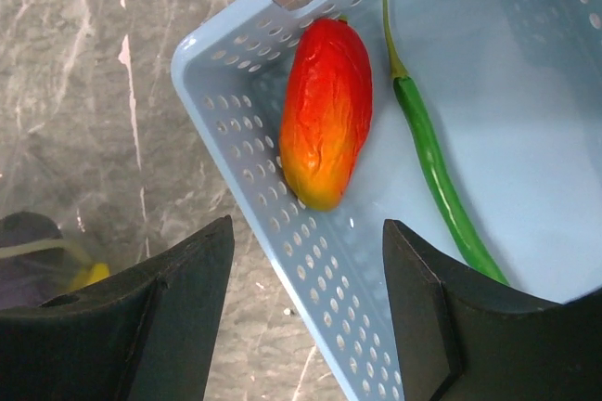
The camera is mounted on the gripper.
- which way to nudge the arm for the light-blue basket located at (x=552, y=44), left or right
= right
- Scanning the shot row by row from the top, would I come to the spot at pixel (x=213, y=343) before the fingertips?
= no
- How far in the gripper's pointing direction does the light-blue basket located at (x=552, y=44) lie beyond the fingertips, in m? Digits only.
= 0.130
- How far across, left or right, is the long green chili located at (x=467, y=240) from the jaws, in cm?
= right 9.6
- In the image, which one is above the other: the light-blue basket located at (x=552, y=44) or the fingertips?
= the light-blue basket located at (x=552, y=44)
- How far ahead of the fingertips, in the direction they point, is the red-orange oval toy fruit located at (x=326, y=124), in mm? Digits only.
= 82
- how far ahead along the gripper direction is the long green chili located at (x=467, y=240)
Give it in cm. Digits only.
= 4.9
